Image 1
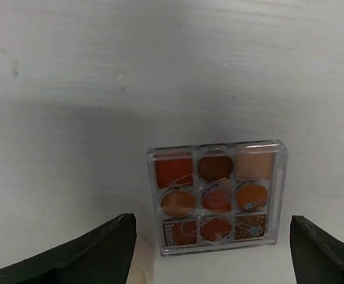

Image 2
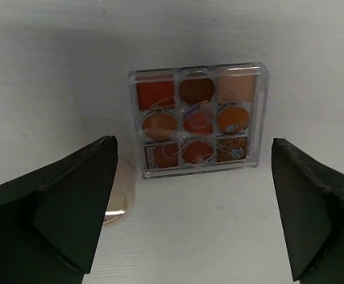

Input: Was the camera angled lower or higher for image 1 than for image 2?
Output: higher
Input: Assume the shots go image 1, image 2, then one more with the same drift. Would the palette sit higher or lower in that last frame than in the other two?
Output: higher
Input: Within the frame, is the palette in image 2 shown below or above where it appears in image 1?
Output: above
